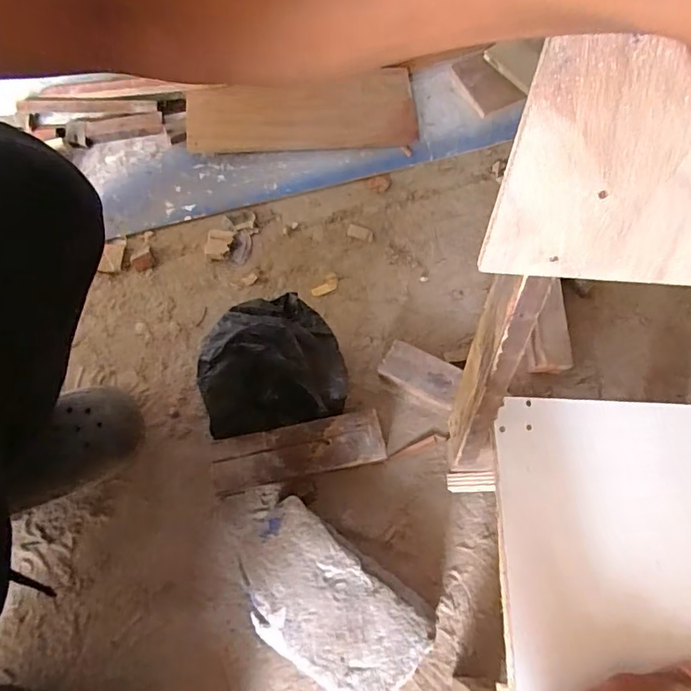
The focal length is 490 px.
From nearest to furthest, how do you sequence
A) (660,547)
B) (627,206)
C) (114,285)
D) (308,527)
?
(627,206)
(660,547)
(308,527)
(114,285)

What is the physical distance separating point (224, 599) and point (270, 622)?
8.8 cm

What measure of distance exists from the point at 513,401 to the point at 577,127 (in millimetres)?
287

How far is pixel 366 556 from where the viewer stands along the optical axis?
2.027 ft

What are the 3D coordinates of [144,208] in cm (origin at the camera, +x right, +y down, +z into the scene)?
(-31.1, -21.9, 74.9)

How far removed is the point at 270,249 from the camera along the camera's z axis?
2.454ft

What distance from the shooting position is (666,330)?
0.746 meters

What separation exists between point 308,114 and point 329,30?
0.653 meters

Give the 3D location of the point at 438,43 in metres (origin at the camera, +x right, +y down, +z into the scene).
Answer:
(0.039, -0.128, 0.189)

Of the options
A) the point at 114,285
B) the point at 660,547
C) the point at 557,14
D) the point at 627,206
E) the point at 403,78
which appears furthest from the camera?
the point at 403,78

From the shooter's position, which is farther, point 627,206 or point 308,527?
point 308,527

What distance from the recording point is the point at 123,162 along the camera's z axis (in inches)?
30.45

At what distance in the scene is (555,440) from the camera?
0.460 meters

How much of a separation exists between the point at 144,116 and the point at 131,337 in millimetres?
368

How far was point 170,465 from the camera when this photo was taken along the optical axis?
2.103 feet

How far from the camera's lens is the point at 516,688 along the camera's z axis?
40.6 centimetres

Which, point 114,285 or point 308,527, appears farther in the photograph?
point 114,285

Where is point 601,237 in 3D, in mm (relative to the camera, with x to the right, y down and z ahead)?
(150, -66, 281)

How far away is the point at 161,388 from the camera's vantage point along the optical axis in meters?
0.670

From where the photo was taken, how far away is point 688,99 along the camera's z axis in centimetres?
21.6

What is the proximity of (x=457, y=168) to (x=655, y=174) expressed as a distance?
1.982ft

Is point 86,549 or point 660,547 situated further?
point 86,549

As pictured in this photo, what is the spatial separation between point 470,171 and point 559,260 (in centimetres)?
56.6
